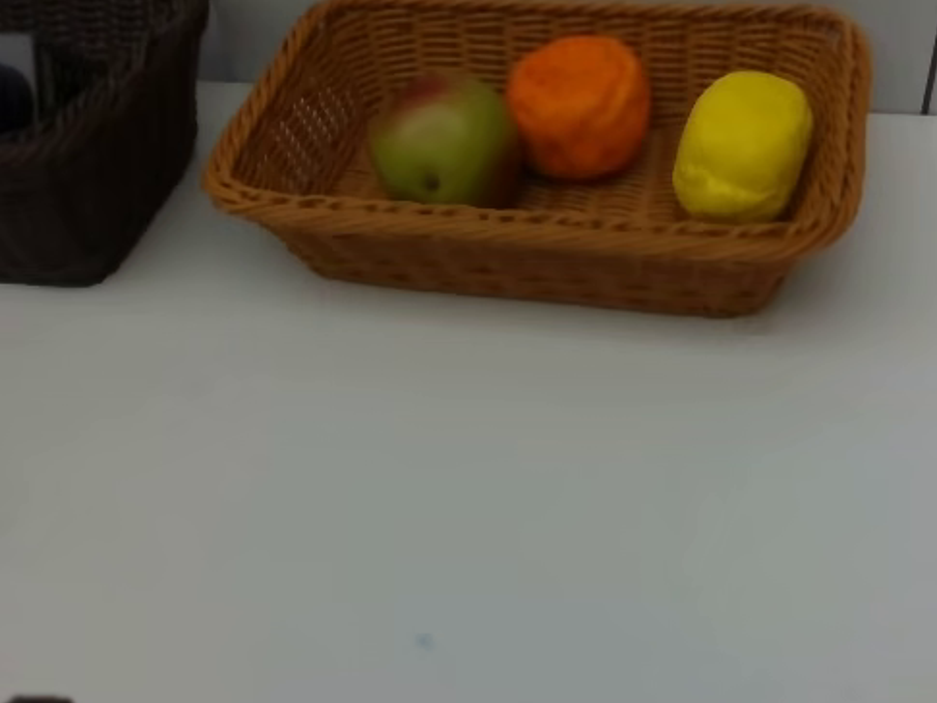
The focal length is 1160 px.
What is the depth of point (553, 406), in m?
0.521
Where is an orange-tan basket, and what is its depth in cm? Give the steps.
Location: (538, 257)
Endpoints: (218, 140), (865, 166)
Apparent size = √((865 - 218)² + (166 - 140)²) = 648 px
True size ≈ 29.8 cm
Depth = focal length · true size / apparent size = 1160 · 29.8 / 648 = 53.3 cm
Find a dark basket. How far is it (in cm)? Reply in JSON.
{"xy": [35, 196], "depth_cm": 53.2}
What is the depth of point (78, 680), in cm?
44.6
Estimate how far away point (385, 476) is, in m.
0.502
